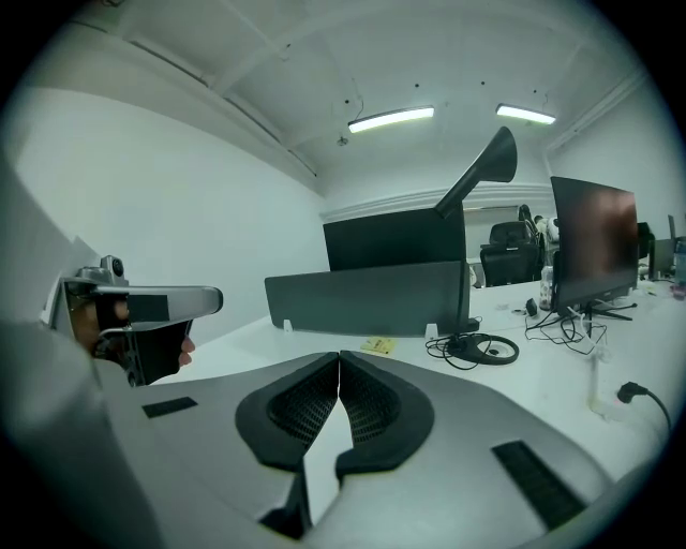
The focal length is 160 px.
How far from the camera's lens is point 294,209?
2.509m

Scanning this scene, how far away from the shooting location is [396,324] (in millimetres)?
522

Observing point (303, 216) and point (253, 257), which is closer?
point (253, 257)

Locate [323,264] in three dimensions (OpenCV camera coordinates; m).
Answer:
(-0.340, -0.135, 3.178)

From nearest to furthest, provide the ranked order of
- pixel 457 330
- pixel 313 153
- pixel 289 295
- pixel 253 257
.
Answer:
1. pixel 457 330
2. pixel 289 295
3. pixel 253 257
4. pixel 313 153

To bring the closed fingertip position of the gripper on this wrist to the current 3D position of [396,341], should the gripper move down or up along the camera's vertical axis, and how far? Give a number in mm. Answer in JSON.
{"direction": "down", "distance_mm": 186}

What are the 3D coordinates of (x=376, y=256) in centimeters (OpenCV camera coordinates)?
(15.5, -6.1, 67.7)

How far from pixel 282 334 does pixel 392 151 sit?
3.846m

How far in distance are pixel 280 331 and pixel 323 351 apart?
0.961 feet

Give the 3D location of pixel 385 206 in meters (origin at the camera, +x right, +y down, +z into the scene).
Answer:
(0.924, -1.328, 3.122)

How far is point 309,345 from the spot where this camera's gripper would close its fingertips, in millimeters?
512

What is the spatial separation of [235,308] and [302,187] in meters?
2.463

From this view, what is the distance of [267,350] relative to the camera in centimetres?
53.8

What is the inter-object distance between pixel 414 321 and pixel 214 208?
5.861ft

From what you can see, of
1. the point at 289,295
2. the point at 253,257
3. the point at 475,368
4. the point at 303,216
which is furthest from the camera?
the point at 303,216

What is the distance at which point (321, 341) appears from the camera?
1.906 feet

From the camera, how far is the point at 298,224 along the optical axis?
2564mm

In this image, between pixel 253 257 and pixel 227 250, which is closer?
pixel 227 250

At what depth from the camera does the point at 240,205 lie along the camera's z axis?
5.044 feet

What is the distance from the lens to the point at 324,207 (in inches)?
142.22

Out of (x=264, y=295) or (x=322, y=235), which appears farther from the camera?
(x=322, y=235)

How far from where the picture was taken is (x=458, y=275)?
42.7 cm

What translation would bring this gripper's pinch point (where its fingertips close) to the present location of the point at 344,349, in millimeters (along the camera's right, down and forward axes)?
(21, 207, 401)

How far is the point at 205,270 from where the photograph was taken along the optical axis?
1.136m

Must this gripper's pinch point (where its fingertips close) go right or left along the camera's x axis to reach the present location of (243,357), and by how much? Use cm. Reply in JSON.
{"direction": "left", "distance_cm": 33.4}

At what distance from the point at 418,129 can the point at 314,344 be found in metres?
3.780

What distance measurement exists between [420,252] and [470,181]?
1.126 feet
